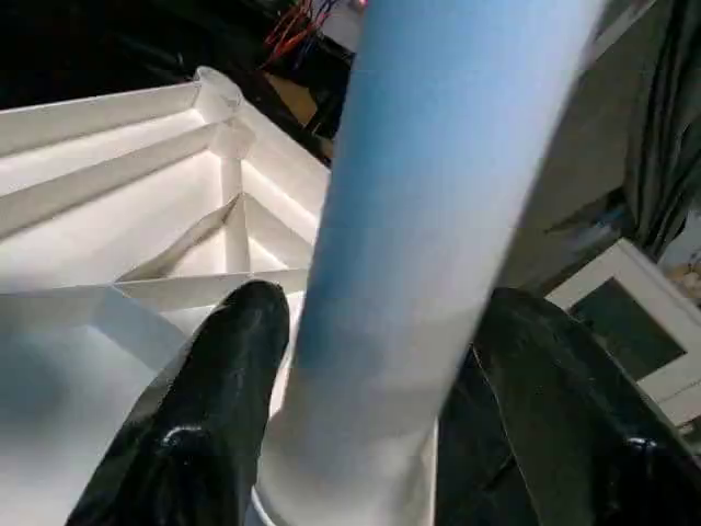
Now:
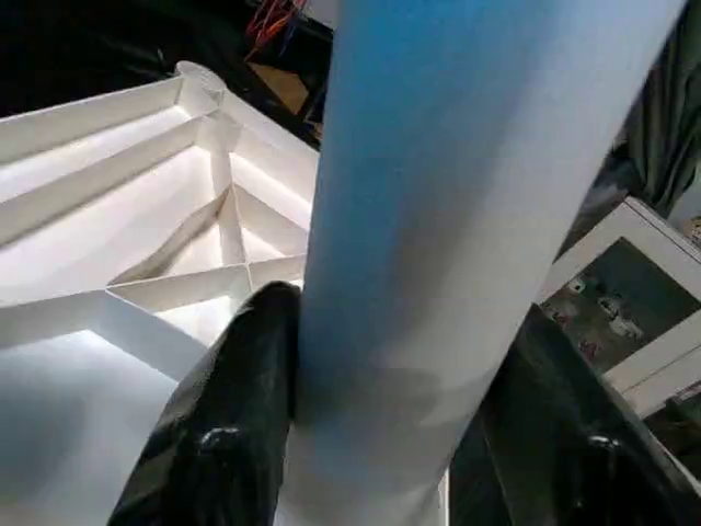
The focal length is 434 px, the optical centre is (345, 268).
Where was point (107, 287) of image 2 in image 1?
[113, 284]
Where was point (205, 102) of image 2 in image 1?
[221, 108]
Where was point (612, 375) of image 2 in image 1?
hidden
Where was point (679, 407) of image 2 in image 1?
hidden
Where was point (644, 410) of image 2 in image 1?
hidden
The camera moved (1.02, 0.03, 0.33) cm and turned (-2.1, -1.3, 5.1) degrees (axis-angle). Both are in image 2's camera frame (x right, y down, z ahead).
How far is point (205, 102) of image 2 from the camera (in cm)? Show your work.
Match in image 1: (221, 108)
Lens distortion: small
Corrected for the turn = (221, 108) rotated by (2.1, 1.3, -5.1) degrees = (215, 102)
Parallax in x = 215 − 205 = 10 px
Pixels from centre = 215 − 345 = -130 px
Depth = (focal length × move right − pixels from centre × move ahead) ÷ parallax = (434 × 1.02 − (-130) × 0.33) ÷ 10 = (442.68 − (-42.9)) ÷ 10 = 485.58 ÷ 10 = 48.6 cm
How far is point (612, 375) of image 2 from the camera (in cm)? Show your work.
Match in image 1: hidden, so can't triangulate
Depth ≈ 106.8 cm
